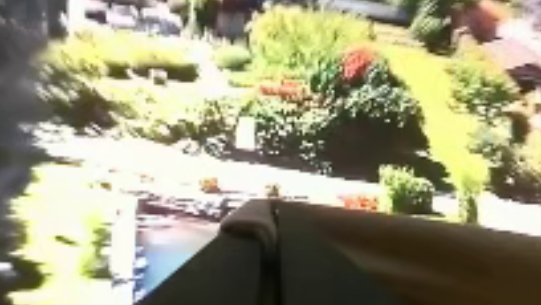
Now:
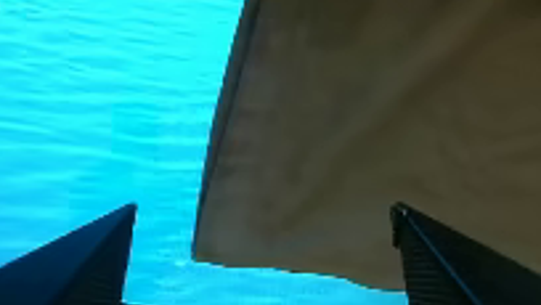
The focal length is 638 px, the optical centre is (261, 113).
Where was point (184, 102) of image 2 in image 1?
out of view
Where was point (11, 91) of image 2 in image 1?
out of view
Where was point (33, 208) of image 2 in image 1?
out of view
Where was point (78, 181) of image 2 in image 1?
out of view
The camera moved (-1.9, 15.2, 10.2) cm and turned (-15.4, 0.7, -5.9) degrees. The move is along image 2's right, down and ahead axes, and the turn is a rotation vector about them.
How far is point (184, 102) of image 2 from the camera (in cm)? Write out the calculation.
In image 1: out of view, so can't triangulate
Depth by eye ≈ 30.6 cm
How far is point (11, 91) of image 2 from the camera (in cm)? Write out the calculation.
In image 1: out of view, so can't triangulate
Depth by eye ≈ 29.1 cm
